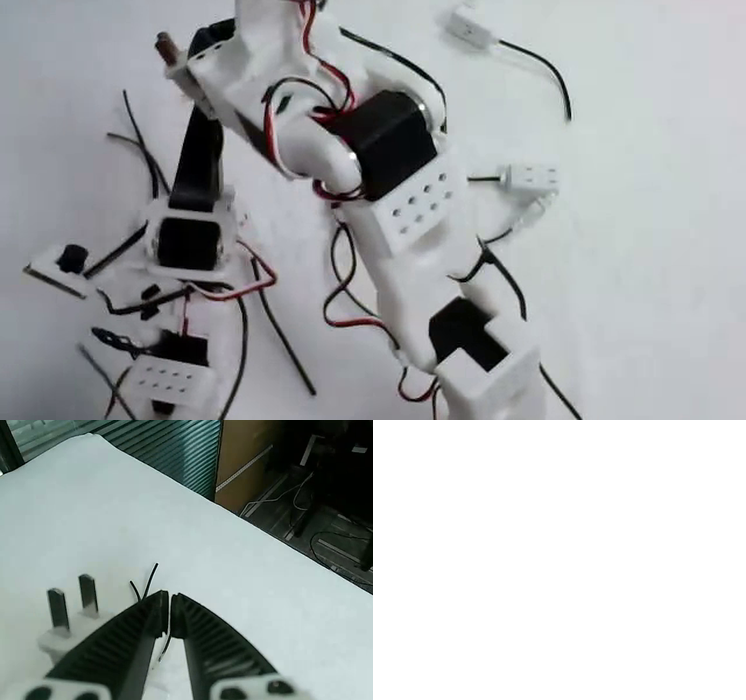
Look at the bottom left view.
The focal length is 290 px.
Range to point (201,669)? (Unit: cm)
Approximately 9.0 cm.

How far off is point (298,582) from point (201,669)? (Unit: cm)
Approximately 38.1 cm.

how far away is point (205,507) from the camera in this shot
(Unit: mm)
Approximately 520 mm.

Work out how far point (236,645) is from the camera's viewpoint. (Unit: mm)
Approximately 98 mm.

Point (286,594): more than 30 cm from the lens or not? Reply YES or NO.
YES.

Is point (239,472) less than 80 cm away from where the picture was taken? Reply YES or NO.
NO.

